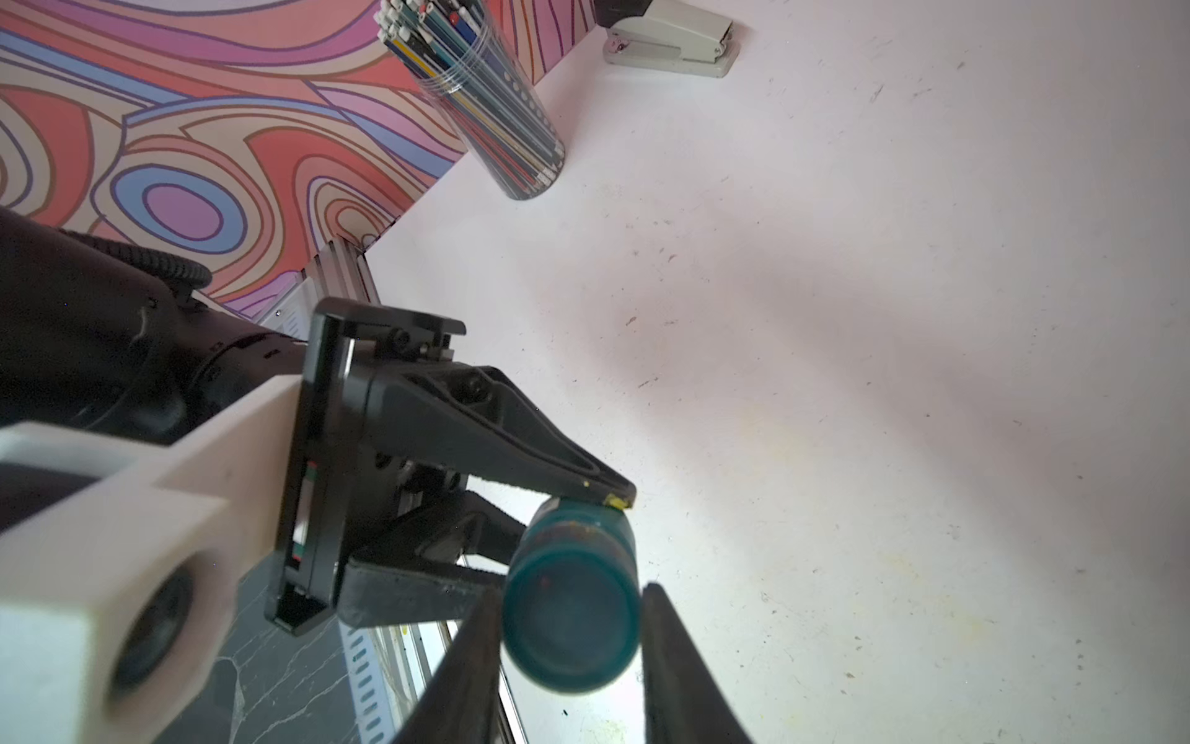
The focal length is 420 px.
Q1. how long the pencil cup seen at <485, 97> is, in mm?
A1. 140 mm

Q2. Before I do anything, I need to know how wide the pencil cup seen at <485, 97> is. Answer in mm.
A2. 80 mm

